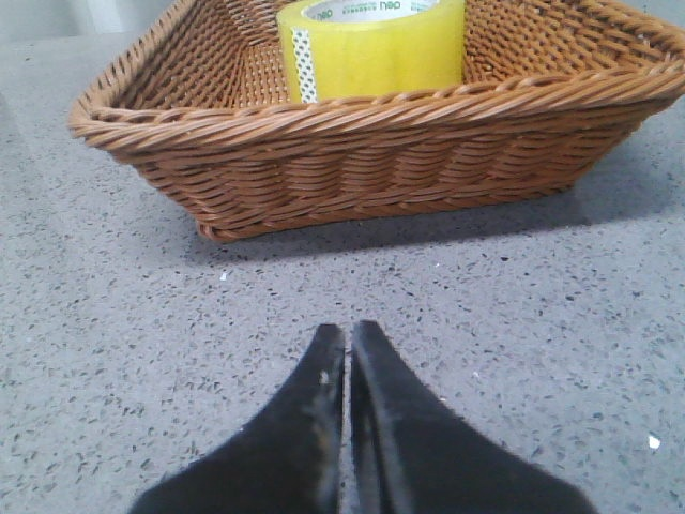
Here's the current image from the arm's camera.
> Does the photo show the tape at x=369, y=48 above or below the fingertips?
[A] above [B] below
A
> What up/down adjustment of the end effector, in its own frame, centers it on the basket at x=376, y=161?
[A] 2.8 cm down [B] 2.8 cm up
B
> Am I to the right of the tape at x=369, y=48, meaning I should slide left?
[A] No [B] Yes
A
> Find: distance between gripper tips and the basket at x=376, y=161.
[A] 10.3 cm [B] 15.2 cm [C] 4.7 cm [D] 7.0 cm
A
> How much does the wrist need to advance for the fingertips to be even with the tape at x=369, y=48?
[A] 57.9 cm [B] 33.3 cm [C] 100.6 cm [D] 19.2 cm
D
